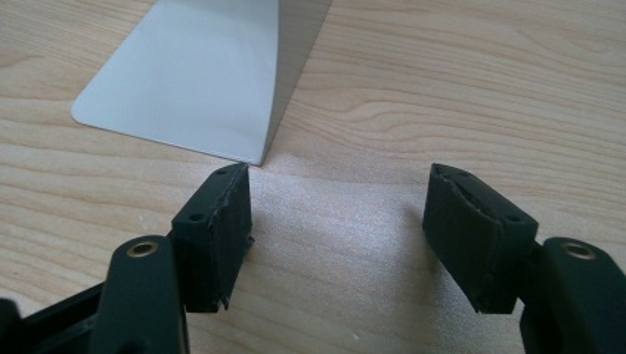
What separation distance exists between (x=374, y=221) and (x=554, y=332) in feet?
0.19

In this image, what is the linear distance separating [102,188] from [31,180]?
1.06 inches

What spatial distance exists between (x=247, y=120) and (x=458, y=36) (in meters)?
0.11

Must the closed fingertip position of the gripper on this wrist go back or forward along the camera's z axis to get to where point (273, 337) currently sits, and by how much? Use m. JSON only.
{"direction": "back", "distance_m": 0.021}

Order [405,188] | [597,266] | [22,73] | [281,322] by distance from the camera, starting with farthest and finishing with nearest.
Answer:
[22,73] → [405,188] → [281,322] → [597,266]

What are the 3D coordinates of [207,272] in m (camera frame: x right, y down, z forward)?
(-0.022, 0.020, 0.067)

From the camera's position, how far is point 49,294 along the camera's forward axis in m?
0.10

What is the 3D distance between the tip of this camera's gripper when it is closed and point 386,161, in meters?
0.02

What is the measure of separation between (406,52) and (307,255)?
106 millimetres

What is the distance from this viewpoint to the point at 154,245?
0.212 feet

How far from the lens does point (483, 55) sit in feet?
0.49

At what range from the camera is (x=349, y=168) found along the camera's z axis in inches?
4.67

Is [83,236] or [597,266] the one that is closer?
[597,266]

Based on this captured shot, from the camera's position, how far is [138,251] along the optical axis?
64mm

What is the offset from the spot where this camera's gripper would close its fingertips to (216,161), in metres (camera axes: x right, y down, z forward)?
(-0.045, -0.012, 0.007)

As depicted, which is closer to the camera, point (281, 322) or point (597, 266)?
point (597, 266)

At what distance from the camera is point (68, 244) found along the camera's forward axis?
4.10 inches

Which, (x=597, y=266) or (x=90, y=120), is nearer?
(x=597, y=266)

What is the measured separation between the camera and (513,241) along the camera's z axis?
0.209ft

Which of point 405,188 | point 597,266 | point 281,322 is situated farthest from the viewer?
point 405,188

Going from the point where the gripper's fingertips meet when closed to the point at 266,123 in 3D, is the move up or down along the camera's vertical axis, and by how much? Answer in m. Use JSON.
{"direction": "up", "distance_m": 0.028}

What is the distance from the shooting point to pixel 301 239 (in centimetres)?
10.5

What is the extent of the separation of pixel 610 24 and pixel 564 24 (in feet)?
0.07

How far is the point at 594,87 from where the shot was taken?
0.14 m

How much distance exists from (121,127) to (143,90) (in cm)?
2.0

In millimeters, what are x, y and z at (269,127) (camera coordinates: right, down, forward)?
(-17, -19, 125)

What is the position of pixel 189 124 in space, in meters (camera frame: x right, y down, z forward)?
(-0.049, -0.021, 0.127)
